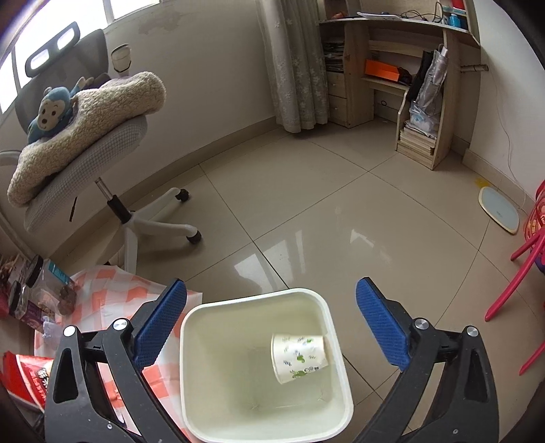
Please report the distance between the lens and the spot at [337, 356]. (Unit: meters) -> 0.215 m
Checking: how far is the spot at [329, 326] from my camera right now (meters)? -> 0.244 m
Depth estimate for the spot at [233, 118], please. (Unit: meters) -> 1.179 m
